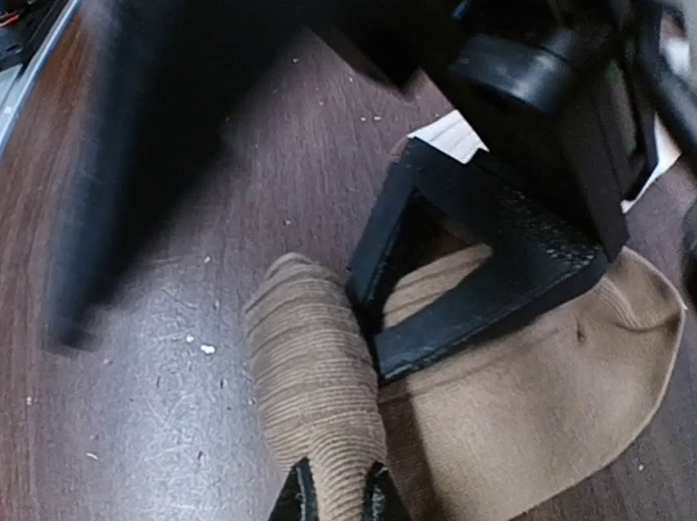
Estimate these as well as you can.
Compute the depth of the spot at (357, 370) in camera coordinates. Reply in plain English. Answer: Roughly 10 centimeters from the viewpoint.
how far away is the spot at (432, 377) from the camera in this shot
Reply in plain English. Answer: I'd estimate 12 centimeters.
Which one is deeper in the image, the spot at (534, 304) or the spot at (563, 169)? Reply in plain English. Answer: The spot at (534, 304) sits farther back.
